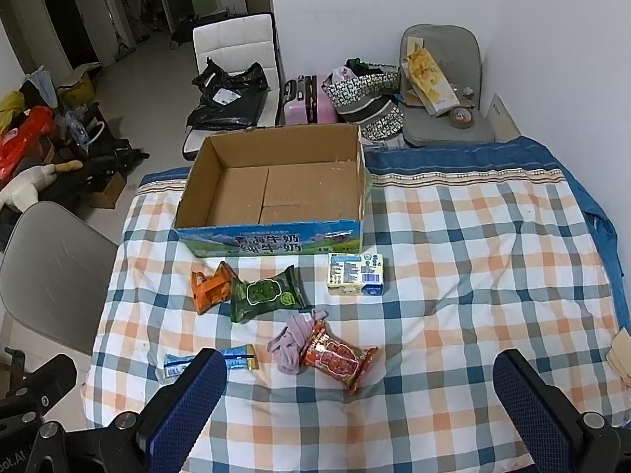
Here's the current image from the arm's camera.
Prompt: Point to an orange packet, then give the depth in mm. Answer skip if you can't see it.
Response: (212, 287), 506 mm

Prompt: will need to grip the small white-blue carton, how wide is it
Answer in mm. Tell me briefly. Answer skip if you can't see it.
Response: About 92 mm, judging by the image.

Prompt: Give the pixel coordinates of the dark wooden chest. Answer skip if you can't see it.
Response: skip

Prompt: At which pixel can you see the green packet, and how far away, in mm? Answer skip if you can't see it.
Response: (266, 294), 503 mm

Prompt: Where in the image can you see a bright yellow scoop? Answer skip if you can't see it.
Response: skip

Prompt: Locate the blue tube and estimate the distance from the camera (mm). Answer skip if you can't see it.
Response: (238, 357), 469 mm

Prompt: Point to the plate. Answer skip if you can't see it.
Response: skip

